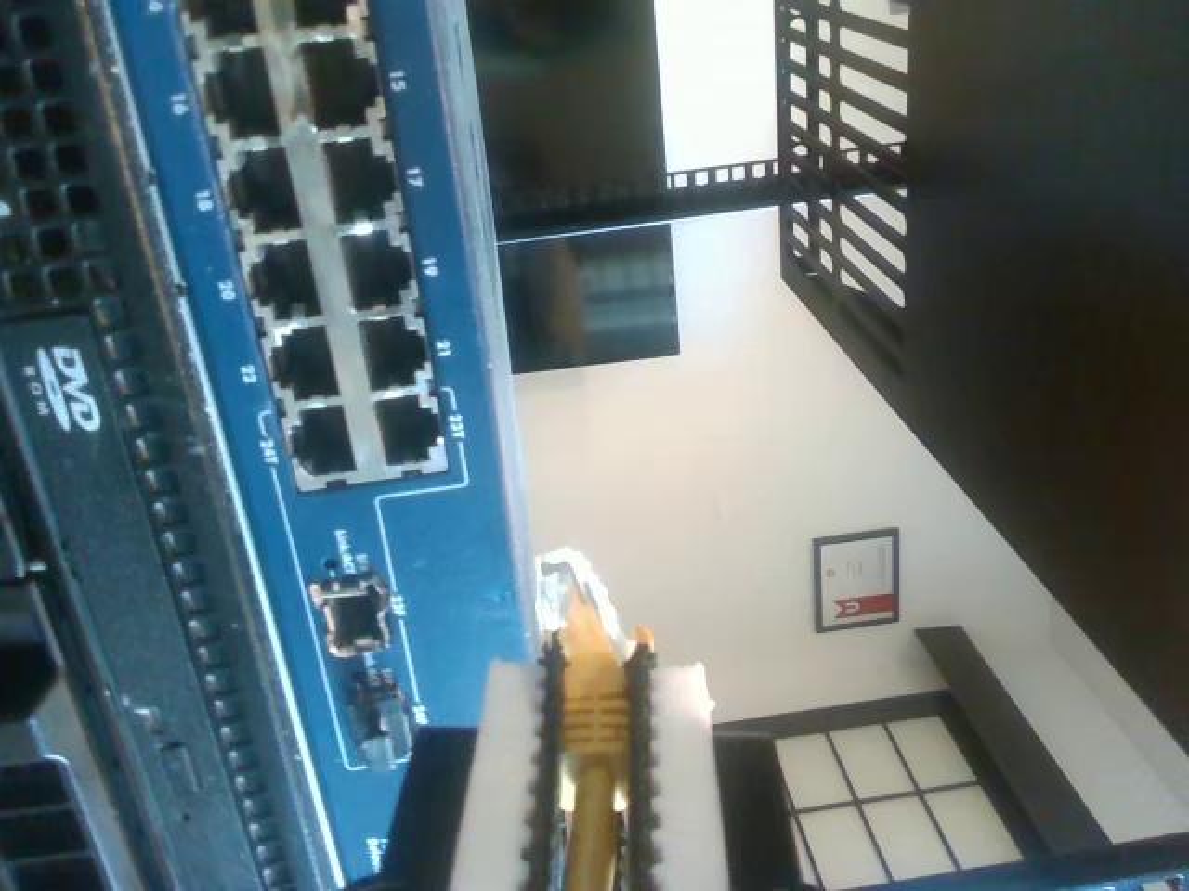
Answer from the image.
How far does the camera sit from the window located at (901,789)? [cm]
375.9 centimetres.
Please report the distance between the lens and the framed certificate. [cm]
407.9 centimetres.
